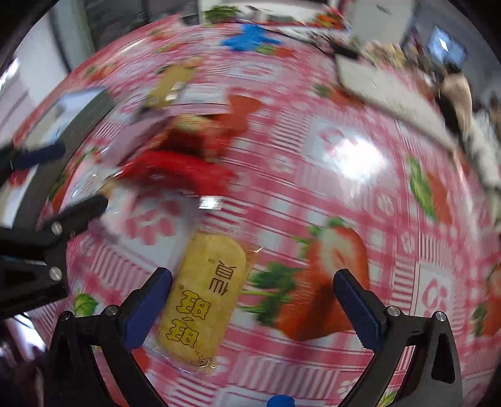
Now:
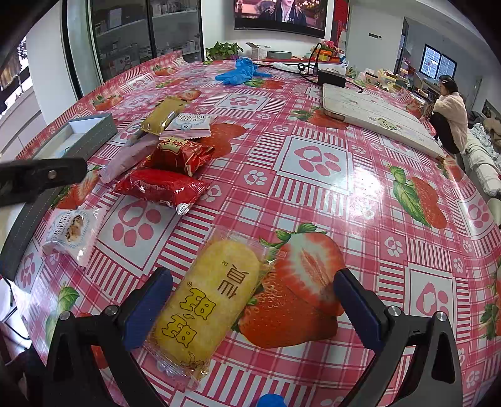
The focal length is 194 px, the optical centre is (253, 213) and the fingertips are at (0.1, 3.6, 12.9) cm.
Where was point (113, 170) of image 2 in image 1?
[116, 153]
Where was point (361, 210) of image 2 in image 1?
[382, 203]
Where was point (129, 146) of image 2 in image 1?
[132, 123]
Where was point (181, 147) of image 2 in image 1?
[196, 127]
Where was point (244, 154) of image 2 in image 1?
[266, 135]
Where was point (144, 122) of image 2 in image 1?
[146, 94]
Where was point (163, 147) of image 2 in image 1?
[174, 126]
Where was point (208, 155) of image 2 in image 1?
[226, 135]
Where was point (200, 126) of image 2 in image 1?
[213, 100]
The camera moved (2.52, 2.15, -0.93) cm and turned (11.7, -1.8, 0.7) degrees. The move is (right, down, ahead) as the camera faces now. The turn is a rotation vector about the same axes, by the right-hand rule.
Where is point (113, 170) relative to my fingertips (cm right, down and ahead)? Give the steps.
Same point in image 1: (116, 153)
Lens distortion: too large to triangulate
Depth ≈ 15.7 cm
Right of the camera ≈ -14.3 cm
Down from the camera ≈ -4.4 cm
From the fingertips = (right, down, depth) - fingertips = (-14.3, -4.4, 15.7) - (0.1, 3.6, 12.9) = (-14.4, -8.0, 2.8) cm
Between the fingers? no
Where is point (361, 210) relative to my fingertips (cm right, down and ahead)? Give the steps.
Same point in image 1: (382, 203)
Lens distortion: too large to triangulate
Depth ≈ 14.4 cm
Right of the camera ≈ 9.1 cm
Down from the camera ≈ -0.3 cm
From the fingertips = (right, down, depth) - fingertips = (9.1, -0.3, 14.4) - (0.1, 3.6, 12.9) = (9.0, -3.9, 1.5) cm
Between the fingers? no
